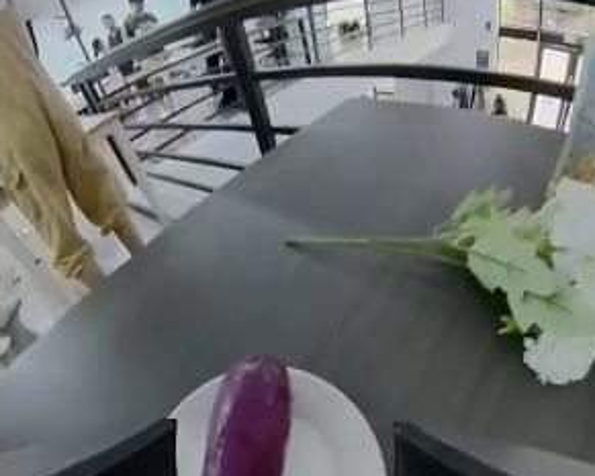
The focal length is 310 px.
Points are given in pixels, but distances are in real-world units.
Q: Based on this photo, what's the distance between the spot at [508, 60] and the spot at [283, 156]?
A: 7063 mm.
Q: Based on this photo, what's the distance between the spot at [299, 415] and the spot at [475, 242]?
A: 175 mm.
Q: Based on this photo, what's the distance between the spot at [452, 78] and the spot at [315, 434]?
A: 681 mm.
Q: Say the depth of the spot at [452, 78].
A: 578 mm.
